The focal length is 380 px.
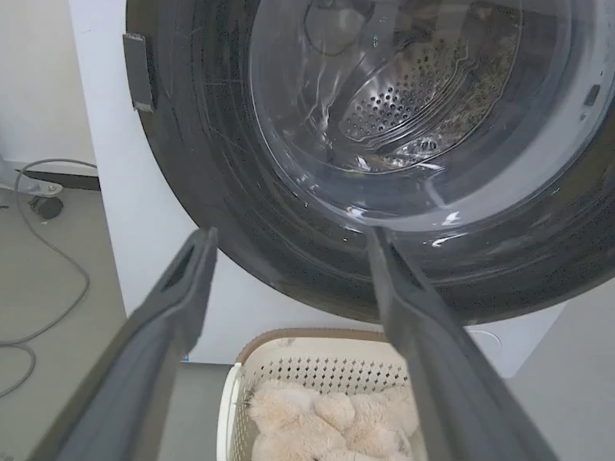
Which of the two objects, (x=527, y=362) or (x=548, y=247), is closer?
(x=548, y=247)

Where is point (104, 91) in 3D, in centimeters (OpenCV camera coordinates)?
(-19.2, -13.2, 35.3)

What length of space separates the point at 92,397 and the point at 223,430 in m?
0.373

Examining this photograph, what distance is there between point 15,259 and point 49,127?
0.344 meters

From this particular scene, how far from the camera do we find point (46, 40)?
80.5cm

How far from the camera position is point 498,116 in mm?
421

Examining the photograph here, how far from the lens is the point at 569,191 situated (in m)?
0.396

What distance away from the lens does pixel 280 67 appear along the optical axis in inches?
14.84

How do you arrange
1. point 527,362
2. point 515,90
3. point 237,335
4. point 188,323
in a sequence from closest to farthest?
point 188,323, point 515,90, point 237,335, point 527,362

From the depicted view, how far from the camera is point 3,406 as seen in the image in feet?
1.789

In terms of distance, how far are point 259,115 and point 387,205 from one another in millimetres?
183

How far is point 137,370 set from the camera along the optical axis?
0.068 metres

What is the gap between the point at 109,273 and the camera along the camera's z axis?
0.780m

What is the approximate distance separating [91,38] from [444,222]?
408mm

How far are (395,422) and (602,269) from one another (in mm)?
291

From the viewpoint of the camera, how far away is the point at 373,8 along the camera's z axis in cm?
36.0

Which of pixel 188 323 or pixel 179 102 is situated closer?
pixel 188 323

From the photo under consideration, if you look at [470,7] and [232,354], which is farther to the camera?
[232,354]

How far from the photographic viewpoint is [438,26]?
37.2 cm

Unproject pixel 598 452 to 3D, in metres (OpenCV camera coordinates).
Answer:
(0.452, 0.346, 0.591)

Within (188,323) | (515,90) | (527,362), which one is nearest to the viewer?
(188,323)

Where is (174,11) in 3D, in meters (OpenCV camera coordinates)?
(-0.106, -0.176, 0.297)

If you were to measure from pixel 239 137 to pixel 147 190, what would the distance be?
125 millimetres
